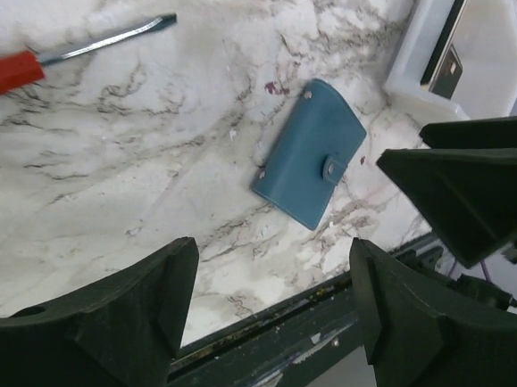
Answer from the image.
Input: If some code reports x(the wallet located at (322, 135)) < x(the screwdriver located at (22, 68)) for this photo, which way across the image, left or right, does its x-axis run?
Output: Left.
Input: Cutting the photo along a vertical line between the wallet located at (322, 135) and the screwdriver located at (22, 68), which half, left or right, would the screwdriver located at (22, 68) end up in?
Output: Left.
